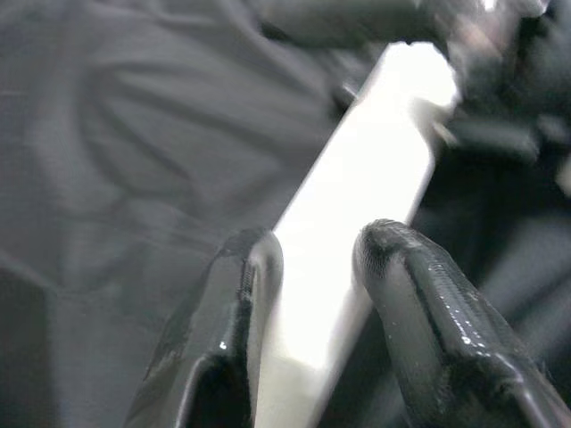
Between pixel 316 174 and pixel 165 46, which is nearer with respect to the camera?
pixel 316 174

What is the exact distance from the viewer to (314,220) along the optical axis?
0.385ft

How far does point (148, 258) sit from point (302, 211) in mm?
78

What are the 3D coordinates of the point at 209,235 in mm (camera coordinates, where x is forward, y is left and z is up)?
(161, 35, -11)

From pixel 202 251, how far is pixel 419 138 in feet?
0.33

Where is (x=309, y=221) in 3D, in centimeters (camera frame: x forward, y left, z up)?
(11.7, -0.7, -0.3)

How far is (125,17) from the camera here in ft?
0.87

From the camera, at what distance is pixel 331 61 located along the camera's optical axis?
0.707ft

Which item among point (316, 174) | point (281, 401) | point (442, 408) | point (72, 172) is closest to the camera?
point (442, 408)

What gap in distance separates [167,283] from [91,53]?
0.606ft

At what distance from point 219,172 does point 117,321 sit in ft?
0.26

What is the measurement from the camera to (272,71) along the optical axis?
217 millimetres

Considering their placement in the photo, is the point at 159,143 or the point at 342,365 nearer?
the point at 342,365

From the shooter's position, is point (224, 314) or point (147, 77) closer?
point (224, 314)

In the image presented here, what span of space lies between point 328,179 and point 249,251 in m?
0.06

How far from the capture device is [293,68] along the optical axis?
0.22m

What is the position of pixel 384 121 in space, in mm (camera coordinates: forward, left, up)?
(140, -37, 34)

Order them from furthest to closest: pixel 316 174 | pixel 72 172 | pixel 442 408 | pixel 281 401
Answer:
pixel 72 172
pixel 316 174
pixel 281 401
pixel 442 408

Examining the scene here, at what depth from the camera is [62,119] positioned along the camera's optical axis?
0.702ft

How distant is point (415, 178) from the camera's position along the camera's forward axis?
5.17 inches

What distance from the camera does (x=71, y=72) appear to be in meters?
0.24

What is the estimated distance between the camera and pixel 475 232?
147 millimetres

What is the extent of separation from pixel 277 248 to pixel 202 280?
0.03 meters
